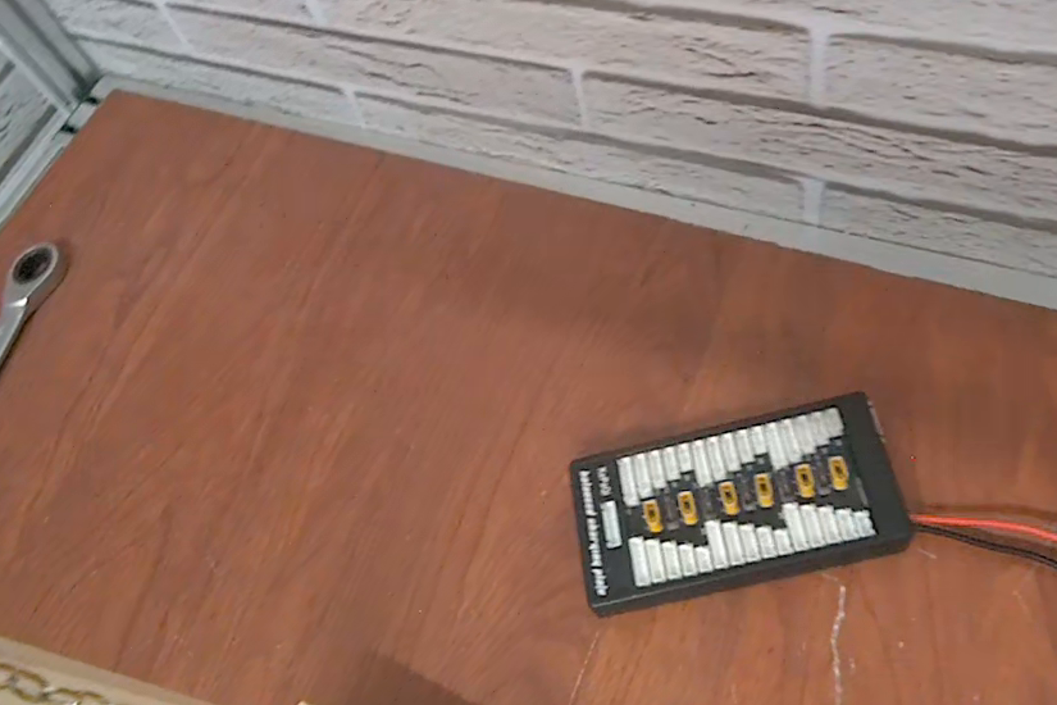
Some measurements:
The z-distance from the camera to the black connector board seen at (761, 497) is 0.385 metres.
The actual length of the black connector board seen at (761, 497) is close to 0.141 metres.
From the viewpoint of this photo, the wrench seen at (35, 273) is 0.568 metres away.
